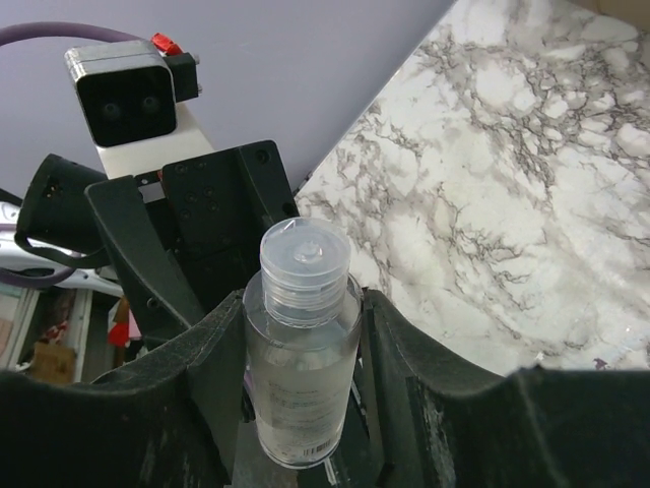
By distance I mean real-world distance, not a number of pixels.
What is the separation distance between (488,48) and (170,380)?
59.5cm

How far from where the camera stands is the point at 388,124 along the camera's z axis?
627 mm

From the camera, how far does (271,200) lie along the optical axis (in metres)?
0.200

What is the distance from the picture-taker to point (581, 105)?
0.406 metres

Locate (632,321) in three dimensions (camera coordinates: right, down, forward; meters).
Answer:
(0.242, 0.060, 0.313)

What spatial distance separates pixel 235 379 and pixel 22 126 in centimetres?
64.9

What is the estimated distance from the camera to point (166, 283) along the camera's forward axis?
6.52 inches

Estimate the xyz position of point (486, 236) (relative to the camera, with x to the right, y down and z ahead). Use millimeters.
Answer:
(173, -11, 432)

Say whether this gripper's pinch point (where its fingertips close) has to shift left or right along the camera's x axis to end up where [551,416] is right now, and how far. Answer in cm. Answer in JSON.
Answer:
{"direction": "right", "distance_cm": 2.5}

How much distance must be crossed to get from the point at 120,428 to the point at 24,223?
0.238 m

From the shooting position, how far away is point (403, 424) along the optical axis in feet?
0.256

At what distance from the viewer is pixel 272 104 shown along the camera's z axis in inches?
26.91

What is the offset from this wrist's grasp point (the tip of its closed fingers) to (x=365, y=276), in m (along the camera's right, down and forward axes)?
(0.056, 0.020, 0.395)

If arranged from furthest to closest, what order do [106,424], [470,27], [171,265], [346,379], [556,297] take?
[470,27]
[556,297]
[171,265]
[346,379]
[106,424]

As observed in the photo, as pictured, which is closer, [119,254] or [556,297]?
[119,254]

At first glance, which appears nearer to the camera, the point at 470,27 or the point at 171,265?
the point at 171,265

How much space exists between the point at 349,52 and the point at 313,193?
0.245m

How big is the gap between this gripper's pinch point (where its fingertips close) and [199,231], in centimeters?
8.4

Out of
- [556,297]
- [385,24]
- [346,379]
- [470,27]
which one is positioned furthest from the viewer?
[385,24]

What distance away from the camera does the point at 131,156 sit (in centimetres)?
19.7

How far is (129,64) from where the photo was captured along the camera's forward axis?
0.179 m

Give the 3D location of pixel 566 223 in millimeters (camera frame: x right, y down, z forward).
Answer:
(227, -23, 376)

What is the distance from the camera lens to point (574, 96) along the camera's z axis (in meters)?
0.415

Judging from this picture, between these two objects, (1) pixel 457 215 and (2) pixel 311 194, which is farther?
(2) pixel 311 194

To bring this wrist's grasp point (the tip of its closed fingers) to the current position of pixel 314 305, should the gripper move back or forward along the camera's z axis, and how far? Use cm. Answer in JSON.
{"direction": "back", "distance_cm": 3.4}

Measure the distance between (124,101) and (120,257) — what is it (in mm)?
75

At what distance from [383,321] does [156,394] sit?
62 millimetres
